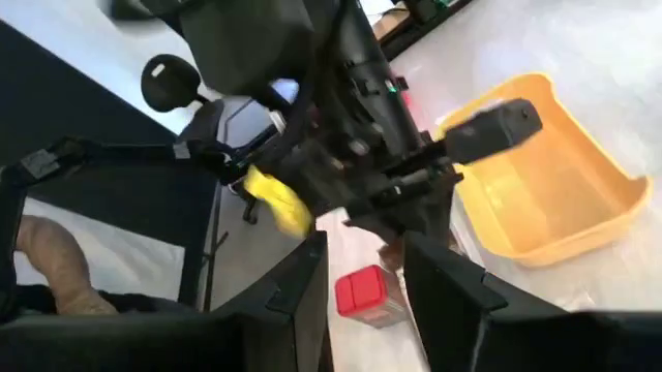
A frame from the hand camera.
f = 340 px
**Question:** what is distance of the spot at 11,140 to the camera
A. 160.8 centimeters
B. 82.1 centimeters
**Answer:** A. 160.8 centimeters

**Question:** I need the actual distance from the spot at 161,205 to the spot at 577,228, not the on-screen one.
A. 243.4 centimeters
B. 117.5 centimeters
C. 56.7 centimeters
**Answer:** A. 243.4 centimeters

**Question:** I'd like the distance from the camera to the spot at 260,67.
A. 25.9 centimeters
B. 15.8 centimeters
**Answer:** B. 15.8 centimeters

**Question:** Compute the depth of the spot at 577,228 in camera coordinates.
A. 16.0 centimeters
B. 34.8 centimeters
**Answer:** B. 34.8 centimeters

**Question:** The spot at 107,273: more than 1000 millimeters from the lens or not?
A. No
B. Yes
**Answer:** B. Yes

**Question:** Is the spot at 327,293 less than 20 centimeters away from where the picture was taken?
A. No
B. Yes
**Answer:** B. Yes

